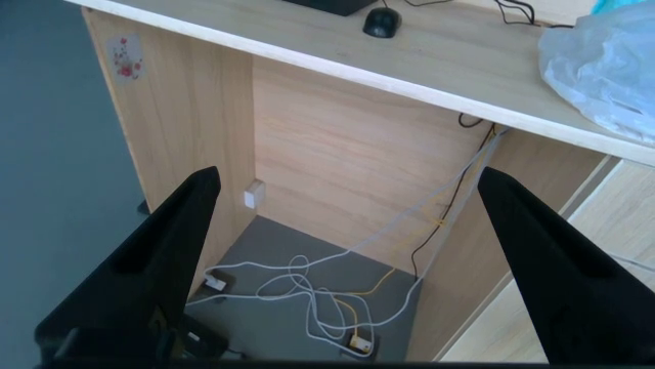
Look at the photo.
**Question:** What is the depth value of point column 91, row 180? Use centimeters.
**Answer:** The camera is 153.7 cm from point column 91, row 180.

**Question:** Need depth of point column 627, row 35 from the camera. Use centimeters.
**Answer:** Depth: 36.9 cm.

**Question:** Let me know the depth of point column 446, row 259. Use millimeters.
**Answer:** Roughly 1005 mm from the viewpoint.

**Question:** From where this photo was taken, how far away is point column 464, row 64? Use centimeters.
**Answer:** It's 44.8 cm away.

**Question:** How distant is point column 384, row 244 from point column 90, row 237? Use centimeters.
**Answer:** Close to 119.5 cm.

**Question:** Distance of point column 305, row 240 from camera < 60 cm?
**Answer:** No

